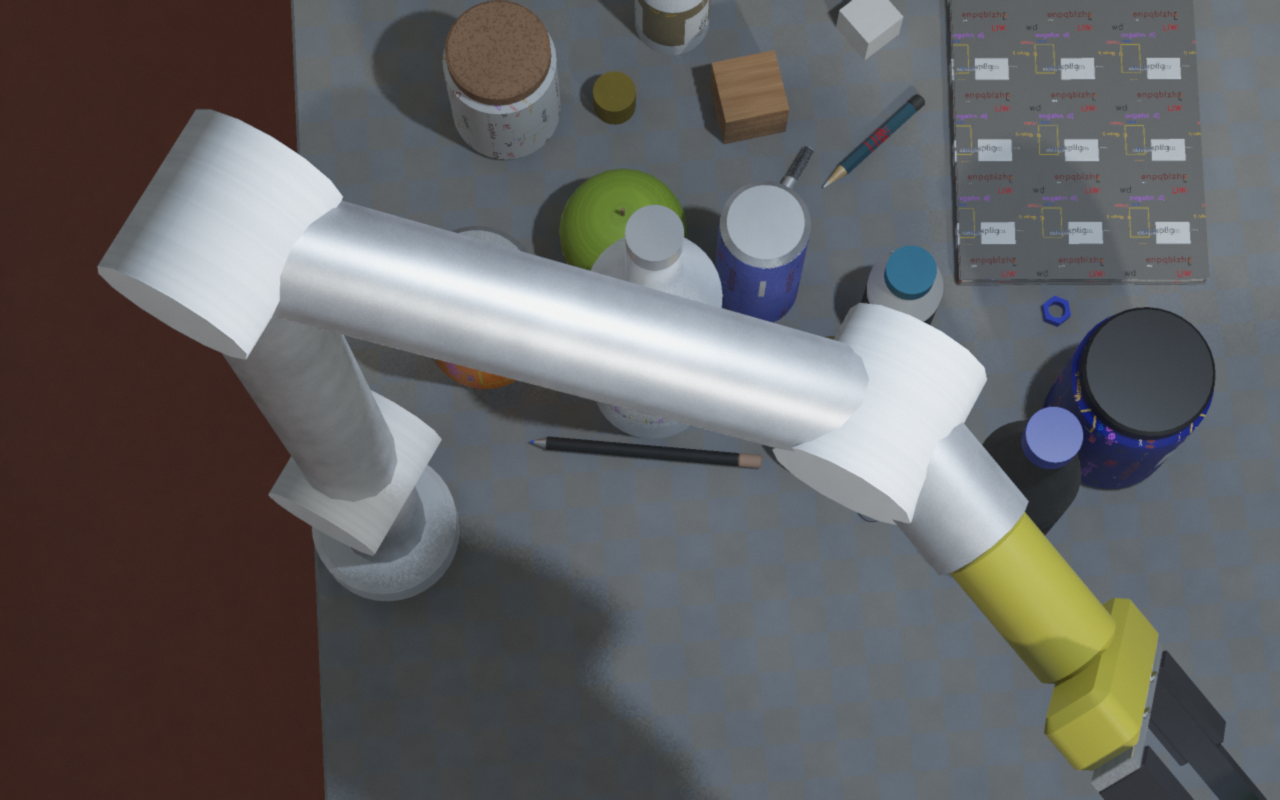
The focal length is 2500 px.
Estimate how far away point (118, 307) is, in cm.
244.7
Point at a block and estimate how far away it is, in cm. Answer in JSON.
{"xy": [749, 97], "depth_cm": 156.4}
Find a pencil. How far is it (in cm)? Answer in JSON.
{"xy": [877, 138], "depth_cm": 159.1}
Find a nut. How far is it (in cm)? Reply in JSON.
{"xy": [1059, 303], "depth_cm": 156.8}
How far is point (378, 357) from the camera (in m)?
1.566
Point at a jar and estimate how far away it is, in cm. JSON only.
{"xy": [502, 79], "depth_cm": 149.5}
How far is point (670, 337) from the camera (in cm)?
101.5
